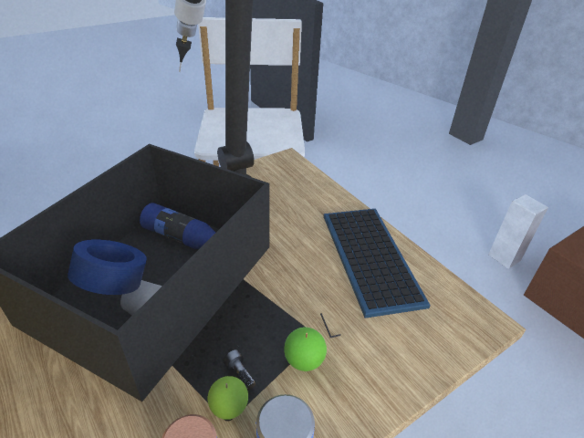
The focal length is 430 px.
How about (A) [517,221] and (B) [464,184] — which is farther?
(B) [464,184]

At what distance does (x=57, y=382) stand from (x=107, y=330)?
0.693 ft

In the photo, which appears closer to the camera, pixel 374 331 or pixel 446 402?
pixel 374 331

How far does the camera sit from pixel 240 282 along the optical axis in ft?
2.846

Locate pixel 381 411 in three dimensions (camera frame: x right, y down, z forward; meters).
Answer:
(0.139, 0.299, 0.672)

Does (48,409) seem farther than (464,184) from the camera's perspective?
No

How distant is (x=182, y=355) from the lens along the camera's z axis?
29.01 inches

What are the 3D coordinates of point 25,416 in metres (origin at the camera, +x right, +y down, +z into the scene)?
(-0.399, 0.295, 0.649)

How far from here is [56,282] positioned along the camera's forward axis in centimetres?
82.4

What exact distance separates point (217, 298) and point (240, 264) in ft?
0.268

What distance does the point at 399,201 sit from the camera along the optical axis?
7.432 ft

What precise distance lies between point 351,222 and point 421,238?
1.146 meters

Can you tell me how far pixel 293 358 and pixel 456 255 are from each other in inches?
58.14

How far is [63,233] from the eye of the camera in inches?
31.59

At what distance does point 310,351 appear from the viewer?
684 millimetres

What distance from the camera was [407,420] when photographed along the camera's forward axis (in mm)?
664

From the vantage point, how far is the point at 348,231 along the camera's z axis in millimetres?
974
